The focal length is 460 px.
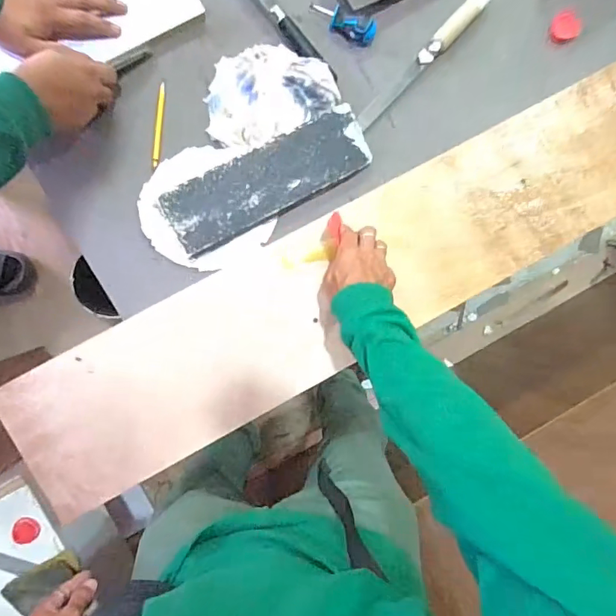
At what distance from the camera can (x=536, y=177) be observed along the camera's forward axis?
692 millimetres

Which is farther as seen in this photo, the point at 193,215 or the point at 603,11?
the point at 603,11

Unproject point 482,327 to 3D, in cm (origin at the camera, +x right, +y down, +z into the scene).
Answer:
(52.0, 6.0, 140.7)

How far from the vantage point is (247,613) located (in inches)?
12.98

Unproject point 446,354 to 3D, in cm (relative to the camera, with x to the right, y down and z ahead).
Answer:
(41.4, 13.9, 140.6)

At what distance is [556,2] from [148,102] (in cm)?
61.2

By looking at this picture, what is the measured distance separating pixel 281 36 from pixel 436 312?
1.470ft

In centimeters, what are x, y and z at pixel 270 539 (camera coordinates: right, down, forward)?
(-4.0, 23.9, 47.7)

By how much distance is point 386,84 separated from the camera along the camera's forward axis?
68.4 centimetres

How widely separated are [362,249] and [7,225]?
113.5 cm

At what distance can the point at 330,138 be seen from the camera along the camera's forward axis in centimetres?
65.4

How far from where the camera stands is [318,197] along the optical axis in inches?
26.93

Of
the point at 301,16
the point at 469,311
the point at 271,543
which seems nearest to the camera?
the point at 271,543

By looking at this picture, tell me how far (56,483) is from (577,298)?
1.39 meters

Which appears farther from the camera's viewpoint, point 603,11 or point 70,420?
point 603,11

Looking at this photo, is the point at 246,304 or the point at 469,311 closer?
the point at 246,304

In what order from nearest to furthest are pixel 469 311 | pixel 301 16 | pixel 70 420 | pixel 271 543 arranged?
pixel 271 543
pixel 70 420
pixel 301 16
pixel 469 311

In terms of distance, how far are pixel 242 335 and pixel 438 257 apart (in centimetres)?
30.5

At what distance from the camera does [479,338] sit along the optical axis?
1.41 m

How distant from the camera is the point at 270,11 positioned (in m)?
0.64

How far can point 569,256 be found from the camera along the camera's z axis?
139.6 cm

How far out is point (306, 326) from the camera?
2.163ft

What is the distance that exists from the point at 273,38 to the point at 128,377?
0.52m
